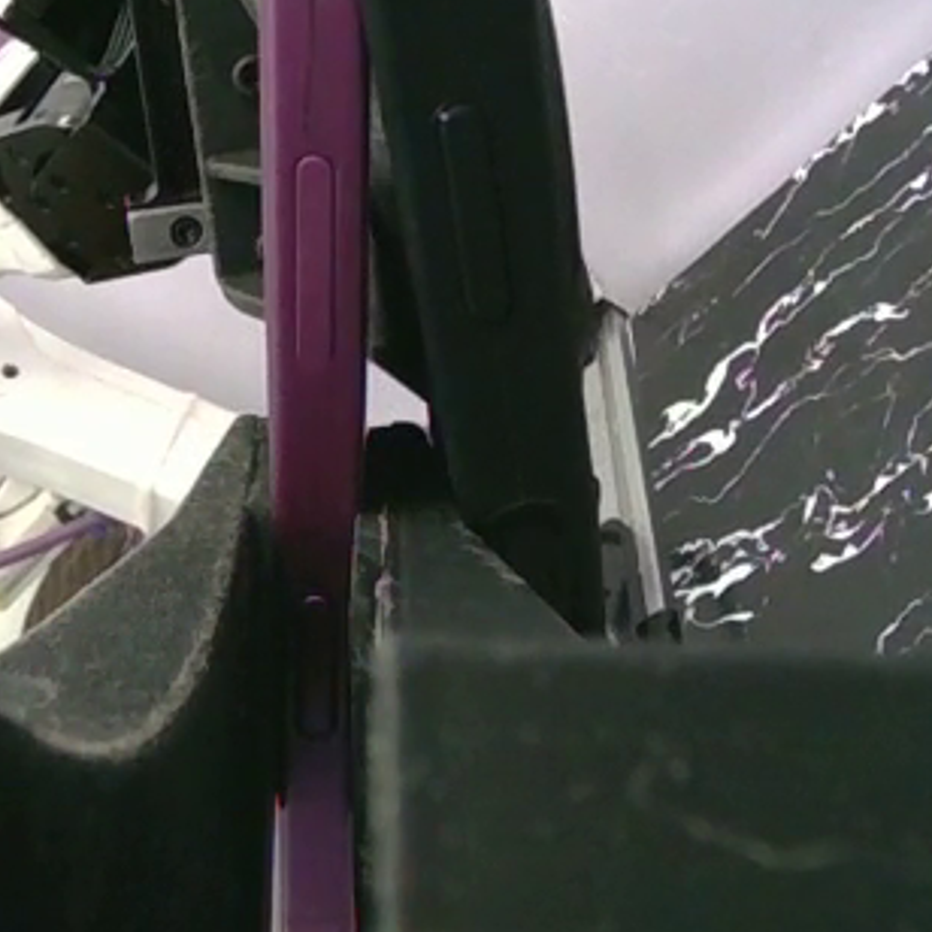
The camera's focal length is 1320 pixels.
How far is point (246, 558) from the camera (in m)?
0.101
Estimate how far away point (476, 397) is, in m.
0.104
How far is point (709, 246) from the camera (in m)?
0.777
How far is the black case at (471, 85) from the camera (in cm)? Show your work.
Real size ≈ 1.4 cm
Edges: (372, 98), (558, 75)
Size in pixels = √((558 - 372)² + (98 - 75)²) = 187 px
Distance from the camera = focal length × real size / size in pixels = 1320 × 1.4 / 187 = 9.9 cm
